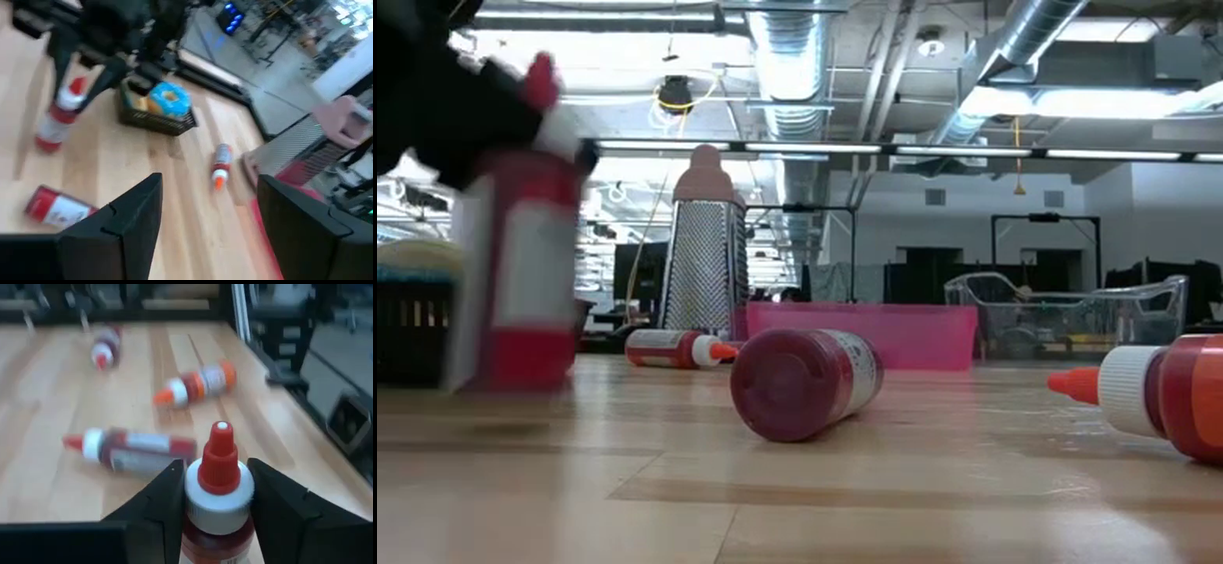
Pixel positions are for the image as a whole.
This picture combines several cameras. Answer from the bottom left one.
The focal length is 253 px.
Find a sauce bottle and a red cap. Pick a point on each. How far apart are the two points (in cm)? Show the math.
Sauce bottle: at (219, 518), depth ≈ 9.0 cm
Red cap: at (219, 459), depth ≈ 8.4 cm
Difference in the image plane ≈ 2.2 cm
Depth difference = 9.0 - 8.4 = 0.6 cm
Total distance = sqrt(difference in the image plane^2 + depth difference^2) = sqrt(2.2^2 + 0.6^2) = 2.3 cm
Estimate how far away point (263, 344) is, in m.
0.640
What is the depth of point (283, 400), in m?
0.337
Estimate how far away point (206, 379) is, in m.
0.313
